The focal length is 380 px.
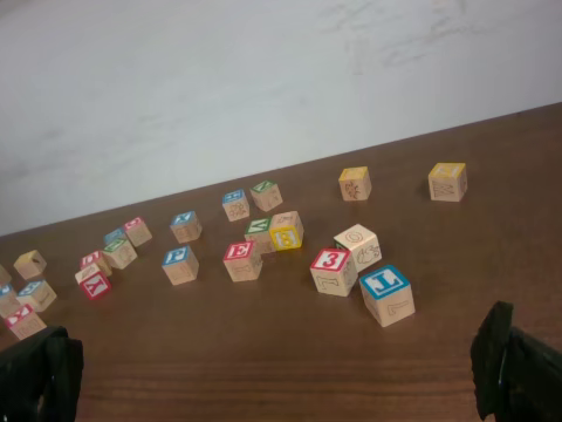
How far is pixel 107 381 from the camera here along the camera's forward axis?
13.67 inches

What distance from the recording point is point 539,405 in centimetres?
7.3

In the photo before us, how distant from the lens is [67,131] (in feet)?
2.17

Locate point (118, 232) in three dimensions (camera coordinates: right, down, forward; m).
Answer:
(-0.244, 0.032, 0.556)

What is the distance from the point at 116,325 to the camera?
415 mm

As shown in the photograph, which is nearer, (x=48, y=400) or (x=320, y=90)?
(x=48, y=400)

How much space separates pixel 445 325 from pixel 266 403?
147 mm

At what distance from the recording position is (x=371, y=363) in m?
0.28

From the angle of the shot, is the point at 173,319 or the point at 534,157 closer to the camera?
the point at 173,319

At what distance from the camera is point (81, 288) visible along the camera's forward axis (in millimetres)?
509

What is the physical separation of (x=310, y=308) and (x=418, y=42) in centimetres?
39.6

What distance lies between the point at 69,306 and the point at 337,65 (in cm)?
49.6

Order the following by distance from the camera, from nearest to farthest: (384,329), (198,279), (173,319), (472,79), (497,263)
(384,329) → (497,263) → (173,319) → (198,279) → (472,79)

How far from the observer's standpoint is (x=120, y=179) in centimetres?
70.2

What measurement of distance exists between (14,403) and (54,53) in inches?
26.52

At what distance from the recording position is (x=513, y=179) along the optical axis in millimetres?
424

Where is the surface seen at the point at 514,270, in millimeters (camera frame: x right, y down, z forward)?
(190, 48, 319)

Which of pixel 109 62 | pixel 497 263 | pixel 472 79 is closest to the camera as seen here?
pixel 497 263

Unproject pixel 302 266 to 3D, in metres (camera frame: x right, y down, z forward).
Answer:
(0.022, 0.059, 0.405)

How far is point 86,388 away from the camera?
1.137 feet

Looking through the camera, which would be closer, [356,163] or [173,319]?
[173,319]

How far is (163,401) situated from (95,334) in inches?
5.95
